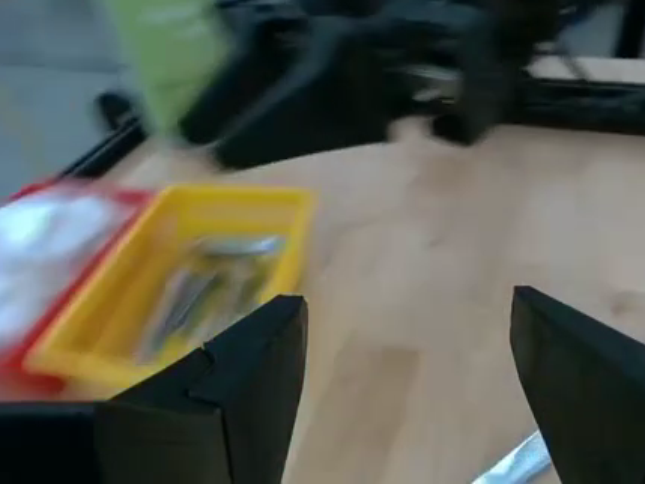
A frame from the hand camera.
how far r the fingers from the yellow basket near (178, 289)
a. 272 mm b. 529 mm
a.
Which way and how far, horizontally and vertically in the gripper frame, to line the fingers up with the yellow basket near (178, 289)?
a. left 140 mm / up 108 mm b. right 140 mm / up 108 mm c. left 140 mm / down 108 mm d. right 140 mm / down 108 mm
c.
